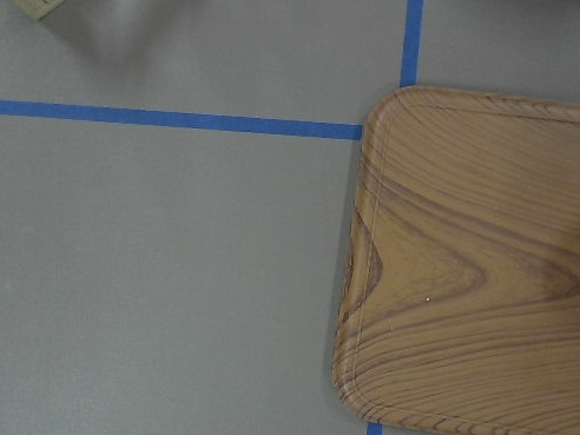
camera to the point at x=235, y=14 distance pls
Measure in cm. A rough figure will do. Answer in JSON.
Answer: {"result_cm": 37}
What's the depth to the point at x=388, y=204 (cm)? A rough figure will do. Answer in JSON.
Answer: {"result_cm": 35}
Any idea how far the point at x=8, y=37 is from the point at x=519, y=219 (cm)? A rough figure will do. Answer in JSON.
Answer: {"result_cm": 36}
